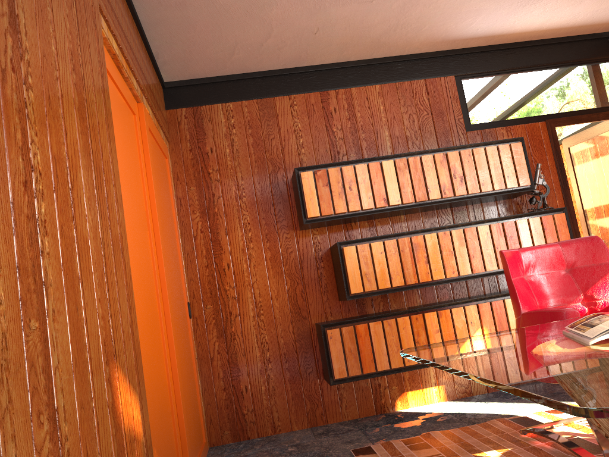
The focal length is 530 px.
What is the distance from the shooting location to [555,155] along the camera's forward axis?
4.07 metres

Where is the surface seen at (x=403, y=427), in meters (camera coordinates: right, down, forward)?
(0.61, 1.22, 3.24)

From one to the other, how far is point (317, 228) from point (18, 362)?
9.74 feet

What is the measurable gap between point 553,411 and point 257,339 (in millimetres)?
1896

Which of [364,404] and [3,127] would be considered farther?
[364,404]

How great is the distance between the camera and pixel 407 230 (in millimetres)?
3876

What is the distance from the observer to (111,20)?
7.42 ft

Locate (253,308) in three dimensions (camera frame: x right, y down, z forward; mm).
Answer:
(-356, 559, 3689)

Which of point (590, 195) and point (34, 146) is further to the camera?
point (590, 195)

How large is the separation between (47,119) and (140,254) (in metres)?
1.22

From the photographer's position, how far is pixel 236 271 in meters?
3.72

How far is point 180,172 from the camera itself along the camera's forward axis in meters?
3.78

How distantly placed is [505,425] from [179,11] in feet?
9.69

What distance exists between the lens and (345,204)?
353 centimetres

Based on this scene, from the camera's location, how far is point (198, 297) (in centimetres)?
366

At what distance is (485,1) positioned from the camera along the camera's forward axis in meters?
3.44

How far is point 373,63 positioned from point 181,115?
4.92ft

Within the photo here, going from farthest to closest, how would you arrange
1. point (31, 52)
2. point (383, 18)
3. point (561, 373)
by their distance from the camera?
point (383, 18), point (31, 52), point (561, 373)

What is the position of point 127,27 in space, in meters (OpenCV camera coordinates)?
(-0.89, -1.02, 2.67)

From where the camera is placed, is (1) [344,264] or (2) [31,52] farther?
(1) [344,264]

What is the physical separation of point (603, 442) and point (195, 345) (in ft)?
8.07

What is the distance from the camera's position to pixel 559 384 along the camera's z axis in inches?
40.8

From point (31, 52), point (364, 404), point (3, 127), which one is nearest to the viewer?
point (3, 127)
